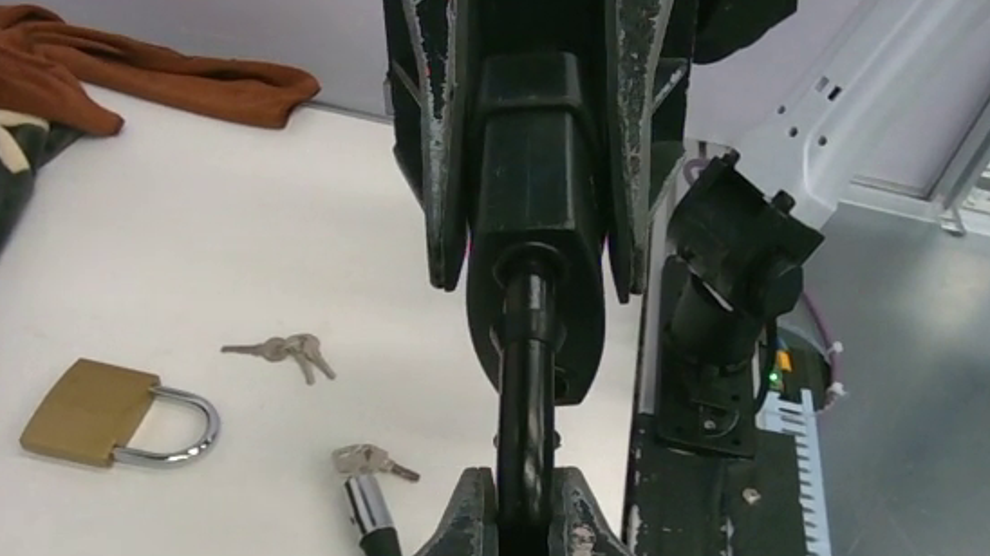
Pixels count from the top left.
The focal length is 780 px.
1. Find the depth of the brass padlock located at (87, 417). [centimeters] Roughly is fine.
45 centimeters
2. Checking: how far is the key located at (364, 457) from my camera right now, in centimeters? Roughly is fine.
47 centimeters
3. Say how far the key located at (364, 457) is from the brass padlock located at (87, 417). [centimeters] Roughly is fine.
16 centimeters
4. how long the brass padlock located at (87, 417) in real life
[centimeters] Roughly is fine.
10 centimeters
